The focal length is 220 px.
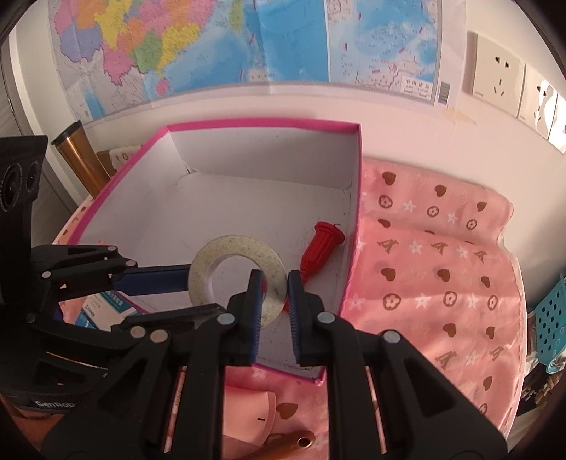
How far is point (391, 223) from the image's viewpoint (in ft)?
0.867

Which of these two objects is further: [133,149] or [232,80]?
[133,149]

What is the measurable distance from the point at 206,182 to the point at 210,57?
0.666 feet

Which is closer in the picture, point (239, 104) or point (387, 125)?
point (387, 125)

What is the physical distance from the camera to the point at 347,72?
0.652 feet

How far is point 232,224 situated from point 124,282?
0.611 ft

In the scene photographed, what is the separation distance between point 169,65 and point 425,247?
459 millimetres

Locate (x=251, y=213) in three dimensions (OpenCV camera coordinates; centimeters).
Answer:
(-3.1, -1.2, 29.4)

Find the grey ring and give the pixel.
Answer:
(236, 274)

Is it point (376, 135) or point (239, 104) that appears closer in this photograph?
point (376, 135)

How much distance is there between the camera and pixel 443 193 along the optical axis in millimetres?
229

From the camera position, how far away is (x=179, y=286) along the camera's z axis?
0.423 feet

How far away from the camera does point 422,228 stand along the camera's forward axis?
257mm

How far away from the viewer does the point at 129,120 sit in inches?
14.72

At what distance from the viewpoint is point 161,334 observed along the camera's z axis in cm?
6.6

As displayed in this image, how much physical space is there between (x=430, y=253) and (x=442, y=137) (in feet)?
0.495

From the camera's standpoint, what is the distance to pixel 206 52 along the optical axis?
22.5 centimetres

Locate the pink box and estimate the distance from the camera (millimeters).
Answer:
(248,126), 261 millimeters

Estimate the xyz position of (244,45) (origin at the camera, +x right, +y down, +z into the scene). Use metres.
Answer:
(-0.037, -0.224, 0.206)
